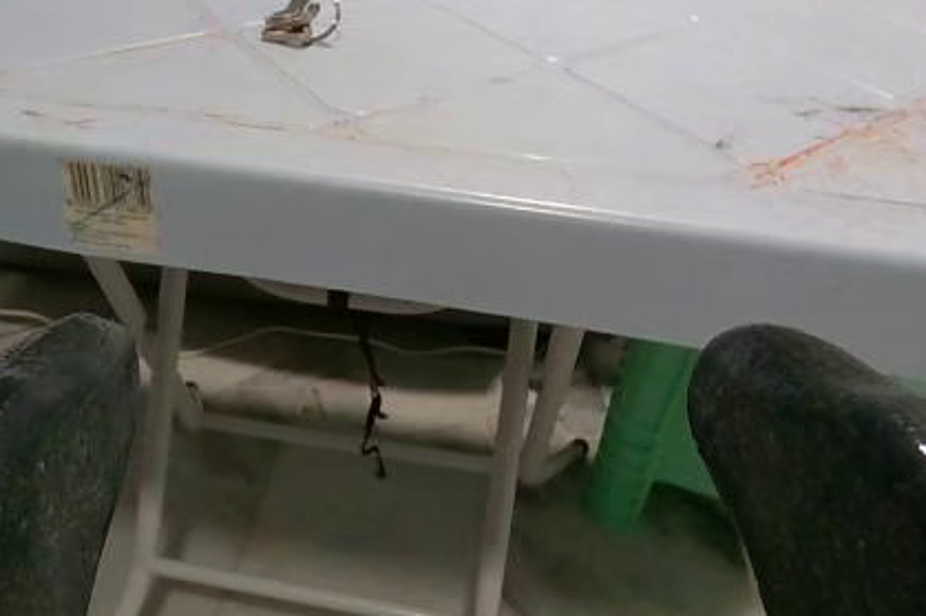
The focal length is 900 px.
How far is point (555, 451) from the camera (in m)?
1.21
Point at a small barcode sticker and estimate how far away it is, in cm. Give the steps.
Pixel: (107, 193)
Endpoints: (110, 166), (110, 250)
Size in the image = 250 - 166 = 84 px
Real size ≈ 2.8 cm
Depth = focal length · real size / size in the image = 900 · 2.8 / 84 = 30.0 cm
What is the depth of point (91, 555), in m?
0.09
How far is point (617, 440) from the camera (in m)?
1.07
